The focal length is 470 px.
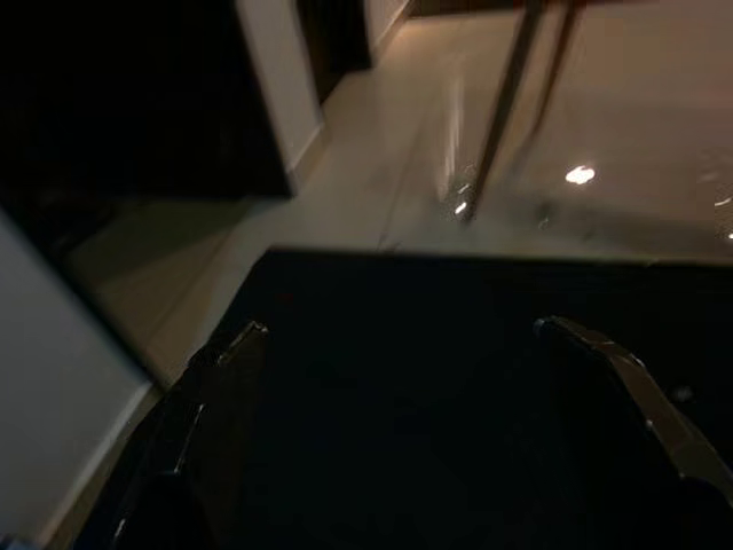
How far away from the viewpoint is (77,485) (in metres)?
0.788

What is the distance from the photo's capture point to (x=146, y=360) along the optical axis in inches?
36.81

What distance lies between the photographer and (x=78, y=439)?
803 mm

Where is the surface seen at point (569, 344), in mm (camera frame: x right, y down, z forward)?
(40, 14, 94)

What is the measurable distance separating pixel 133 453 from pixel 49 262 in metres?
0.858

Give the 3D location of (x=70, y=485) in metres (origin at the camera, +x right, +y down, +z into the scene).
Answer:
(-0.499, 0.355, 0.785)

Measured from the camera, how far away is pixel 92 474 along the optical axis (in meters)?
0.807

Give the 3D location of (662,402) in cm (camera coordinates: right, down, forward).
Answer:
(4.6, 2.0, 7.3)

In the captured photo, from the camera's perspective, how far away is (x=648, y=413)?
0.071 metres

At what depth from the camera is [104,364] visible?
0.847 meters

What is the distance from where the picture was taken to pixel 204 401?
7.6cm

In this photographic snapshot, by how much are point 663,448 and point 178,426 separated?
0.070 meters

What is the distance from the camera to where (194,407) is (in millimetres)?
73

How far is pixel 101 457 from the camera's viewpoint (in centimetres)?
83.0
